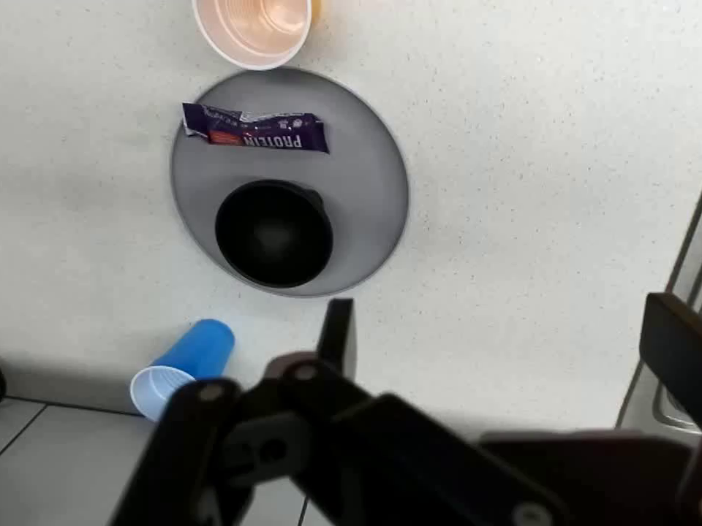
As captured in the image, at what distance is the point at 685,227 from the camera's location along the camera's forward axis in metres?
0.548

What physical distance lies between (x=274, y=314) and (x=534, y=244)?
1.088 ft

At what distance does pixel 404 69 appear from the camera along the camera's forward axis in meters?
0.526

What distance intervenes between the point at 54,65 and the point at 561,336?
641 millimetres

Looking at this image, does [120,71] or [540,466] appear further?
[120,71]

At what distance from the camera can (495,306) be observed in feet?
2.072

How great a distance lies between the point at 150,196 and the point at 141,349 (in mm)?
228

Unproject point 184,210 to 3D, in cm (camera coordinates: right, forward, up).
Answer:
(-18.8, 62.8, 6.0)

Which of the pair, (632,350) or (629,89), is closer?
(629,89)

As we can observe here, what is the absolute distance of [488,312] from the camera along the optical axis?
2.089 ft

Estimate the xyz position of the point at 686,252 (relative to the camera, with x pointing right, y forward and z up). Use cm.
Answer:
(37.2, 56.2, 1.2)

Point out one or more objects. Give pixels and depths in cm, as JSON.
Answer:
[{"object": "purple wrapped protein bar", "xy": [259, 131], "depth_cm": 54.9}]

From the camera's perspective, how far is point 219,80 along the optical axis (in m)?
0.550

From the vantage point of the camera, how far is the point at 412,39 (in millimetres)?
513

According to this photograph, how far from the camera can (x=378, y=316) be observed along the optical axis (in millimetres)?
665

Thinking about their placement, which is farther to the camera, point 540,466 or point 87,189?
point 87,189

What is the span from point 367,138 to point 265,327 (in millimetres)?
285

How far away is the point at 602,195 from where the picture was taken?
54.9cm
